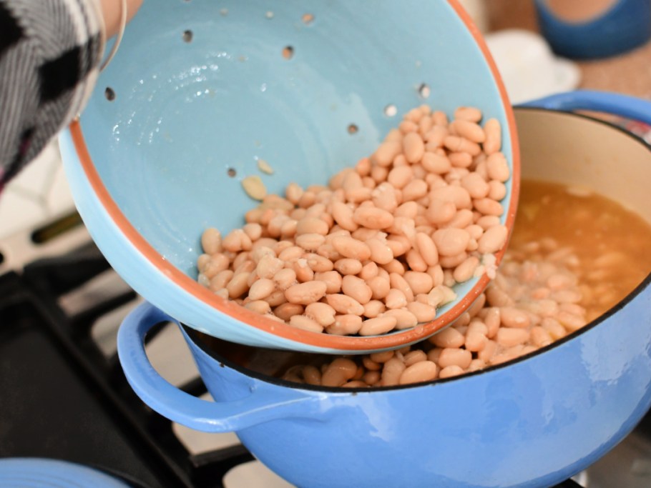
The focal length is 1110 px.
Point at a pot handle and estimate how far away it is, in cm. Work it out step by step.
Location: (190, 403)
Endpoints: (117, 351), (316, 418)
Size in the image = sqrt((316 - 117)^2 + (418 - 351)^2) = 210 px
Actual size ≈ 10.5 cm
Distance from the camera = focal length * actual size / size in the image = 1110 * 10.5 / 210 = 55.5 cm
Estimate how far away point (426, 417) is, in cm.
54.4
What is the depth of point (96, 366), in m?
0.759
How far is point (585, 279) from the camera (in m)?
0.712
